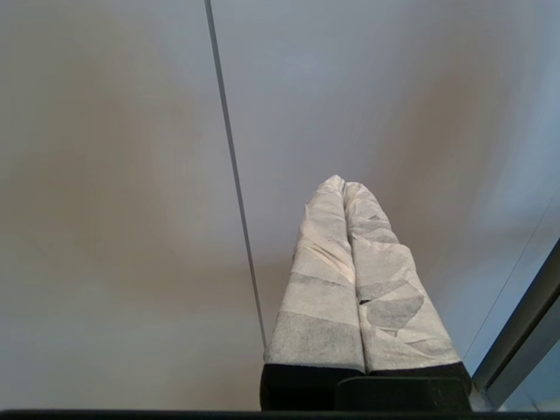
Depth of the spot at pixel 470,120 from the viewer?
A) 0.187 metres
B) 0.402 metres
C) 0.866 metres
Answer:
B) 0.402 metres
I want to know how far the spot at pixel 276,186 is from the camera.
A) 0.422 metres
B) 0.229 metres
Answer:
A) 0.422 metres
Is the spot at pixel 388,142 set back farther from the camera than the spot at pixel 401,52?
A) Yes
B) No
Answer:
A) Yes
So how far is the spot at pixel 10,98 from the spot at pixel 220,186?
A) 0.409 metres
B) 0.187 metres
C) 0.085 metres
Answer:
B) 0.187 metres
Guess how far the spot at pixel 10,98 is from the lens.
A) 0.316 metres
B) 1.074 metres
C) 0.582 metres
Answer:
A) 0.316 metres
